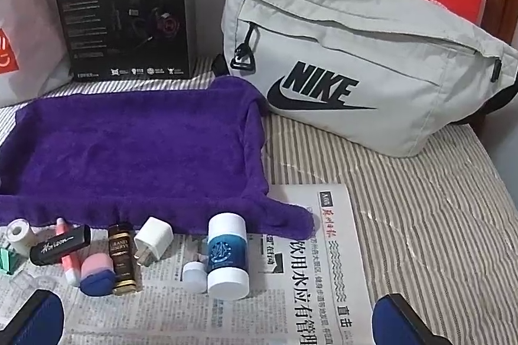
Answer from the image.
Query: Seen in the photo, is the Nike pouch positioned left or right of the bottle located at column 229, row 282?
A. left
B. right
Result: B.
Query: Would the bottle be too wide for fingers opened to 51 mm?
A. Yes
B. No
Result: B.
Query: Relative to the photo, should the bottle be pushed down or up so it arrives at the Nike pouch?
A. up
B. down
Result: A.
